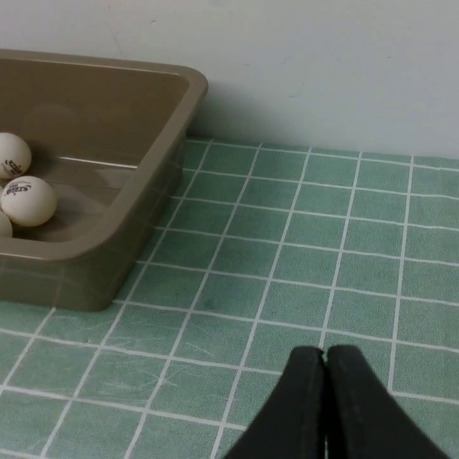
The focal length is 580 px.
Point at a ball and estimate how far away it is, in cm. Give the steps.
Location: (4, 150)
Endpoints: (5, 132), (5, 178)
Size in the image = 178 - 132 = 46 px
Actual size: about 3.9 cm
Depth = focal length * actual size / size in the image = 580 * 3.9 / 46 = 49.2 cm
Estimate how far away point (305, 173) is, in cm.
52.2
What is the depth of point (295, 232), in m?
0.467
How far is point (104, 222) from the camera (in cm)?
34.3
